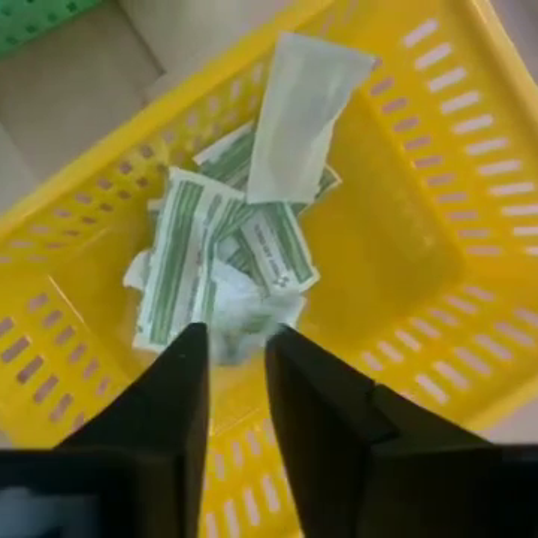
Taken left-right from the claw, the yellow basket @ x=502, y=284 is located eighty-six millimetres right.
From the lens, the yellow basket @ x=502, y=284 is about one hundred fifty-four millimetres away.
